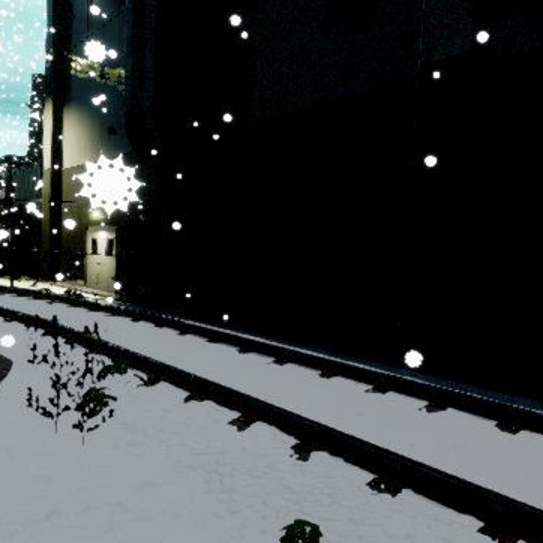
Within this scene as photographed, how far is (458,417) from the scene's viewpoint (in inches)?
194

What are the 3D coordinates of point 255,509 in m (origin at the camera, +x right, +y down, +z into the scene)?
(-0.09, 1.63, 3.21)

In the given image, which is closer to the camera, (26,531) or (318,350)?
(26,531)

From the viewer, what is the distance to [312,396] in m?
5.68

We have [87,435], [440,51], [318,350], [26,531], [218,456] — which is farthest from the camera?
[318,350]

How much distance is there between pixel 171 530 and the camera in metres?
3.00

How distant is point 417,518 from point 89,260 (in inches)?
770

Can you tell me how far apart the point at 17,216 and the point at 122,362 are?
33626 mm

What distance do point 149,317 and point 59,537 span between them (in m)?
7.81

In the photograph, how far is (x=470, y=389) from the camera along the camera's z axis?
669 centimetres

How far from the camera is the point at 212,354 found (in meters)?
7.76

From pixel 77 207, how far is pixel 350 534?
20.9 meters

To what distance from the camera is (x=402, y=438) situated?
4335 millimetres

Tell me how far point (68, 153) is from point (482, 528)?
22998mm

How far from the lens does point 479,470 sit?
142 inches

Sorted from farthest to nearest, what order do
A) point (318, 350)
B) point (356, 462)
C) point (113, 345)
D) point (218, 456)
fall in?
1. point (318, 350)
2. point (113, 345)
3. point (218, 456)
4. point (356, 462)

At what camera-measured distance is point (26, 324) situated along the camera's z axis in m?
9.24

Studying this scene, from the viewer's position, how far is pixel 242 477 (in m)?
3.63

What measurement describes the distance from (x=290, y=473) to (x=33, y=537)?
1678 mm

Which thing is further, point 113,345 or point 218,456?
point 113,345

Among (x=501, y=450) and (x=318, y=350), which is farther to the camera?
(x=318, y=350)

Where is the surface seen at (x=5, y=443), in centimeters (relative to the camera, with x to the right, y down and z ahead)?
(-223, 149, 432)

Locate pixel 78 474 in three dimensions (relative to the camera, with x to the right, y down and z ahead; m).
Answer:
(-1.42, 1.55, 3.74)
